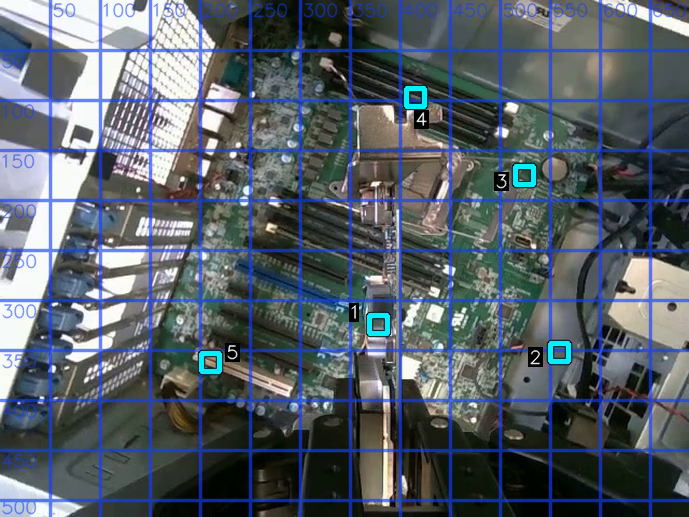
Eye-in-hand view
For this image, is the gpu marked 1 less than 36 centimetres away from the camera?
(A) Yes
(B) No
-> (A)
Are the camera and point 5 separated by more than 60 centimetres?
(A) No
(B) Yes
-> (A)
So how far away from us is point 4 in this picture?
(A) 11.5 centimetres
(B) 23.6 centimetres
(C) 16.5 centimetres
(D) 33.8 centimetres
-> (D)
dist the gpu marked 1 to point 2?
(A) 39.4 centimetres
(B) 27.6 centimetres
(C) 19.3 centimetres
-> (B)
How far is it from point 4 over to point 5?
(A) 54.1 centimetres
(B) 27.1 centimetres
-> (B)
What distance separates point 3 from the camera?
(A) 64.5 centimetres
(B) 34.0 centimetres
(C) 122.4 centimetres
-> (B)
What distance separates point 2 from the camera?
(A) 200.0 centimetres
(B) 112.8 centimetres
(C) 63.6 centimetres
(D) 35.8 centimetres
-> (D)
